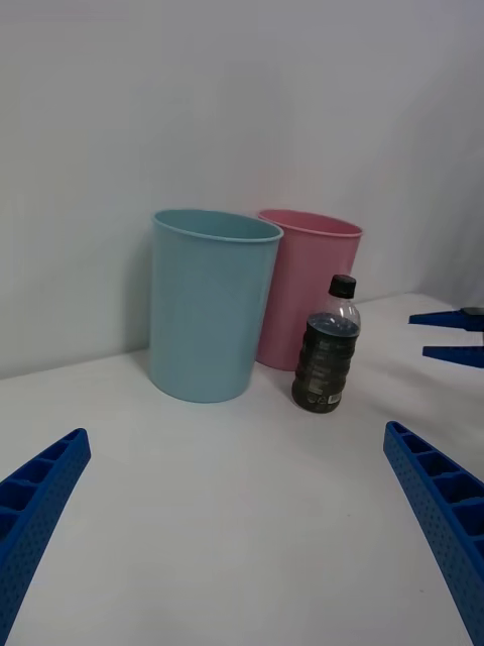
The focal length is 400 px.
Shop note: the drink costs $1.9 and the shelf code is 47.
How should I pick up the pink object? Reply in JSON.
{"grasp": "pinch the rim from above", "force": "gentle", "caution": "move the objects in front of it first"}

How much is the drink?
$1.9

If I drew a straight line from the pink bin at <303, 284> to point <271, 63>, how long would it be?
About 312 millimetres.

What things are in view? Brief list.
Light blue bin, pink bin, dark bottle, blue gripper fingers

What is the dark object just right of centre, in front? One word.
Bottle

